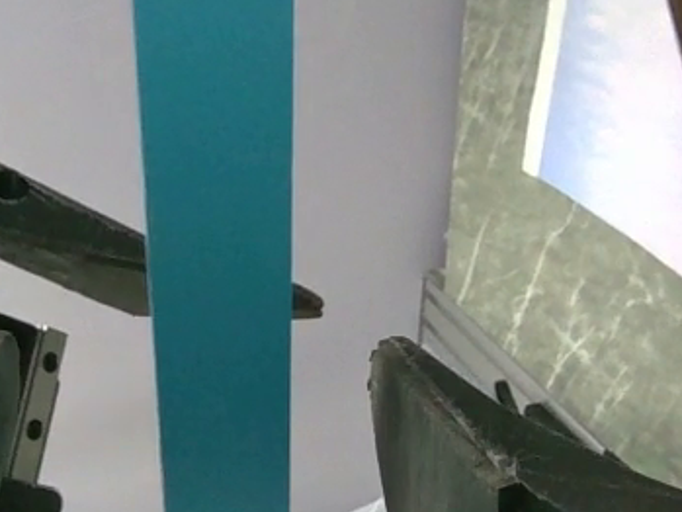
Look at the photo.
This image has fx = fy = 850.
<question>Estimate the camera's range to point 366,366. In cm, please. Number only.</question>
<answer>85.5</answer>
<question>How far into the scene is point 102,40, counting from the camera? In cm, please. Number only.</question>
<answer>64.3</answer>
<question>If I'm looking through this camera, how far away is point 180,212? In cm, please. Number only.</question>
<answer>10.9</answer>
<question>Point 210,88 vs point 145,395, which is nearer the lens?</question>
<answer>point 210,88</answer>
<question>How far back from the lens is point 540,59? In cm, please. Number only.</question>
<answer>62.1</answer>
<question>distance from camera to point 501,389? In cm, please. Number only.</question>
<answer>66.4</answer>
